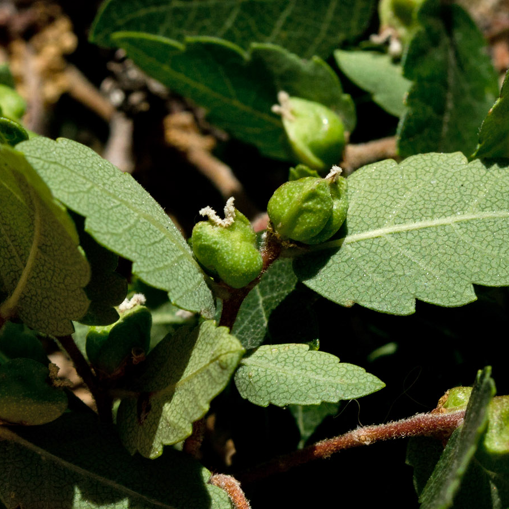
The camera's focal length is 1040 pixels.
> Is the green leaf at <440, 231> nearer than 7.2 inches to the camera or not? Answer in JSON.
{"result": true}
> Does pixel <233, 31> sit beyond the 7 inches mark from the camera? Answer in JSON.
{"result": false}
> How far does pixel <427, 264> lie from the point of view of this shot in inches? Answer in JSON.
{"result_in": 3}
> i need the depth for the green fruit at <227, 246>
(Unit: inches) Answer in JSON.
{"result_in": 3}
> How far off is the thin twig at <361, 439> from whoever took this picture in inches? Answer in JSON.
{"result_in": 4}
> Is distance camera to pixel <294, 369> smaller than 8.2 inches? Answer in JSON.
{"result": true}
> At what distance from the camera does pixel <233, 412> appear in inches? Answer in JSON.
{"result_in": 4}
